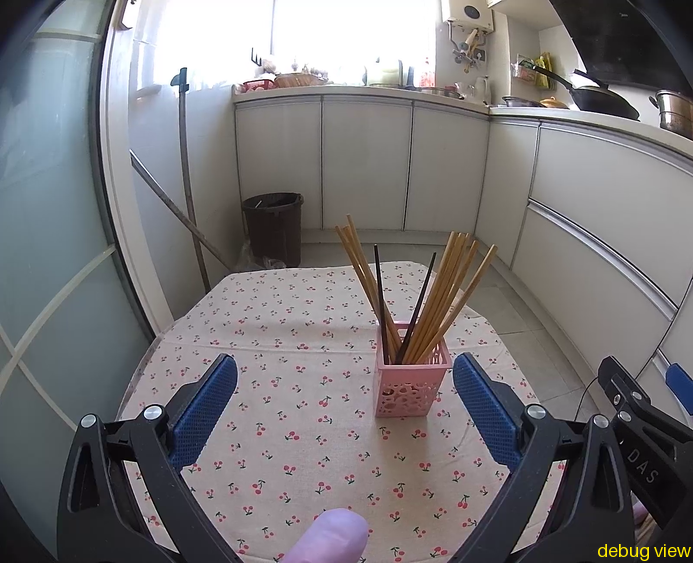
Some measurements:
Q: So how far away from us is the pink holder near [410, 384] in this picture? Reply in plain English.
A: It's roughly 10.3 in from the lens.
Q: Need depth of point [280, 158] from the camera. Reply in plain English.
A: 42.9 in.
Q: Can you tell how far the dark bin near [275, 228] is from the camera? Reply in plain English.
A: It's 38.7 in away.
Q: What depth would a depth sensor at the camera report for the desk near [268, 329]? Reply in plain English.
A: Close to 17.1 in.
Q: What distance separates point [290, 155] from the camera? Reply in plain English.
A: 42.8 in from the camera.
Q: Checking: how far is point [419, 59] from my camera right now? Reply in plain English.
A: That's 48.7 in.
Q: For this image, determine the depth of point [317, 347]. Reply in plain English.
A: Looks like 16.1 in.
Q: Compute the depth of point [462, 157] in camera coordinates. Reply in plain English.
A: About 43.3 in.
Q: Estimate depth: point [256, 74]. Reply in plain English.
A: That's 44.4 in.
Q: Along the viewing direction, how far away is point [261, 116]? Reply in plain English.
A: About 38.6 in from the camera.
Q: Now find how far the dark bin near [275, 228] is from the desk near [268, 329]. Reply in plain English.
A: Approximately 25.0 in.
